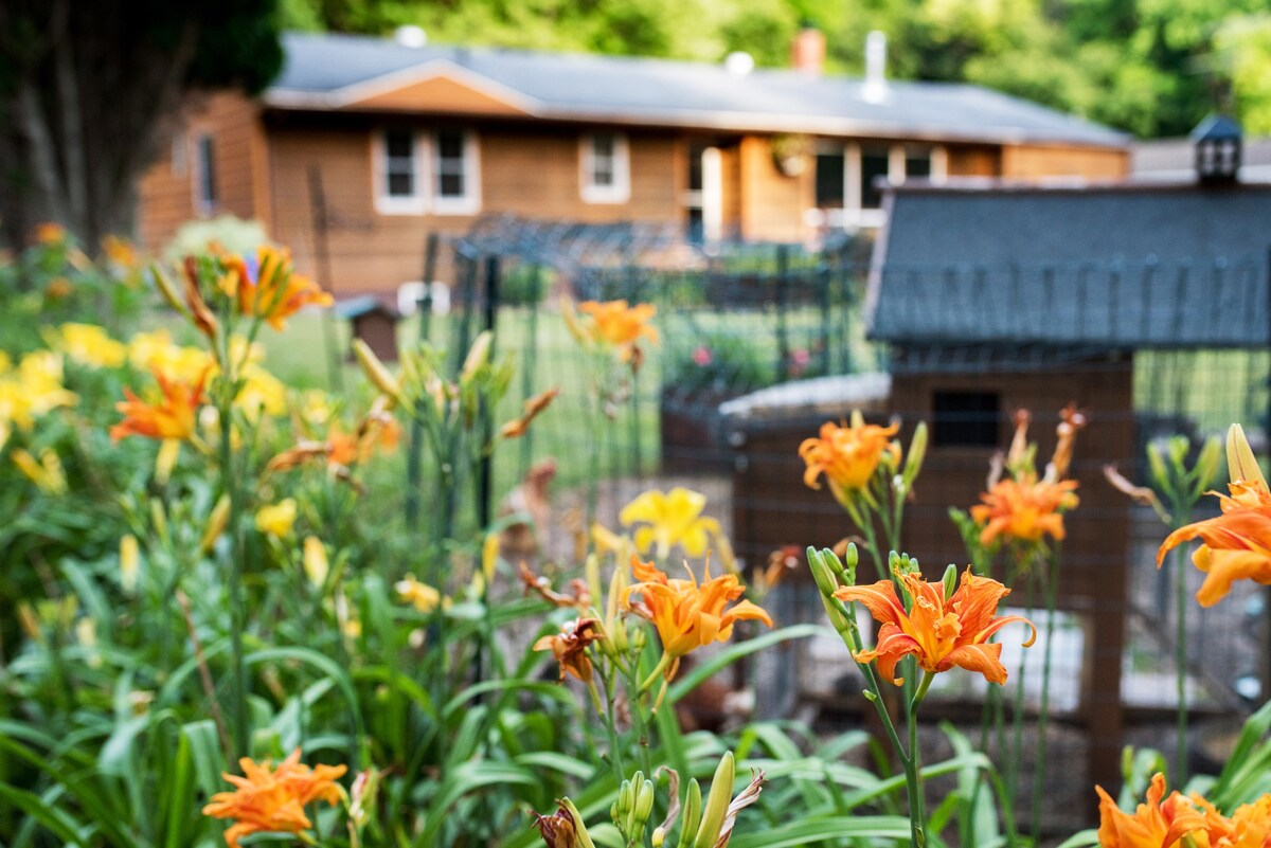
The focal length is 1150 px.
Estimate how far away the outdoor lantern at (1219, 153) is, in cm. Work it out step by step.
Opposite edges: (1216, 113), (1216, 184)
True size ~ 16.4 cm
Size in the image = 184 - 113 = 71 px
Depth = focal length * true size / size in the image = 1150 * 16.4 / 71 = 265.6 cm
